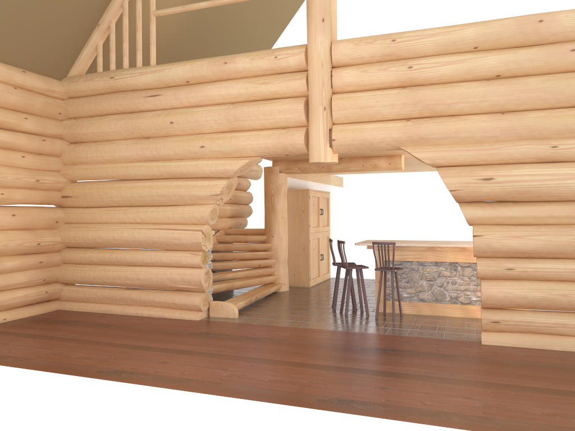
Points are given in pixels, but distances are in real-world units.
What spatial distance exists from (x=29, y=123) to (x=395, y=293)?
283 inches

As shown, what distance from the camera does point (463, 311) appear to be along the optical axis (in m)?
8.56

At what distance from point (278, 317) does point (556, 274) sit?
4.34m

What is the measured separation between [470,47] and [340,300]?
5468mm

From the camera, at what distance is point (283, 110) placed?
792cm

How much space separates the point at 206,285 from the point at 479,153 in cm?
484

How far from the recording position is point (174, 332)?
7.61 metres

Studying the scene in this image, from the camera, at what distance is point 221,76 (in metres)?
8.44

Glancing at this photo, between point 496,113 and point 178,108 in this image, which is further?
point 178,108

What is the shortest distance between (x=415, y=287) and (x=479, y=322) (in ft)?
3.97

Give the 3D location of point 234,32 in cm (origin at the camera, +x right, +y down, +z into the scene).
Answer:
(-136, -468, 1275)

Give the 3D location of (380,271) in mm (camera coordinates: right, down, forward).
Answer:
(1596, 954, 8502)

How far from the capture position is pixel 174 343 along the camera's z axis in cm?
698

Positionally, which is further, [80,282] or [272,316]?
[80,282]

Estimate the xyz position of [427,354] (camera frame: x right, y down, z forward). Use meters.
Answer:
(1.77, 1.77, 6.32)

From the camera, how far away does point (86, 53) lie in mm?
9500

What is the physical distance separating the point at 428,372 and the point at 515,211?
8.77ft

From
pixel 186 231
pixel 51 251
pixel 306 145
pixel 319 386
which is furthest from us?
pixel 51 251

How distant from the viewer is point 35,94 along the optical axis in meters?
9.01

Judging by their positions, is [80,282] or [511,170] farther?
[80,282]

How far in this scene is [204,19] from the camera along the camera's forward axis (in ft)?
37.9

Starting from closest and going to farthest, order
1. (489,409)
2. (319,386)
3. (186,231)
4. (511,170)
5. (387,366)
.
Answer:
1. (489,409)
2. (319,386)
3. (387,366)
4. (511,170)
5. (186,231)

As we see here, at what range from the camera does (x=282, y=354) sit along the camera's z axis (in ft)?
20.9
